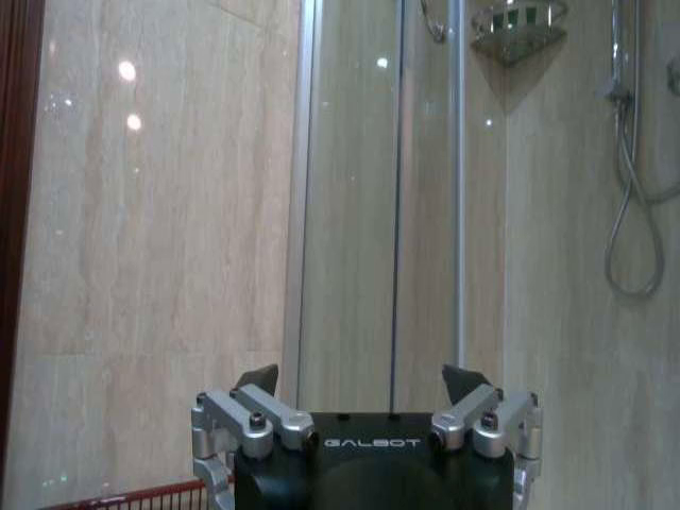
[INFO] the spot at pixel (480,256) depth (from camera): 1232 mm
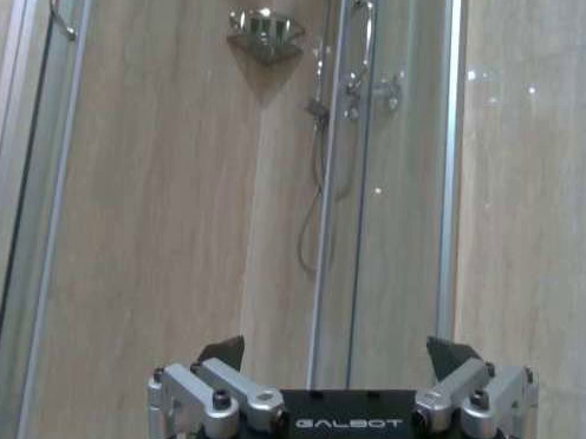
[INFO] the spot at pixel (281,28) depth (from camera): 1566 mm
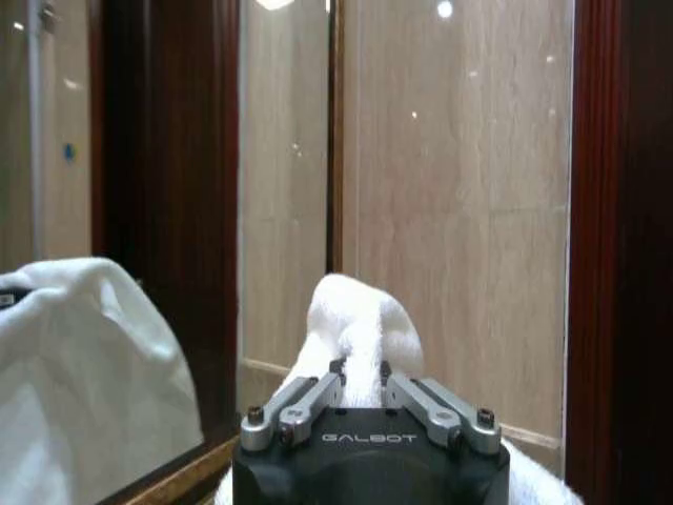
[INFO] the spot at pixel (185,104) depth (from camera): 1178 mm
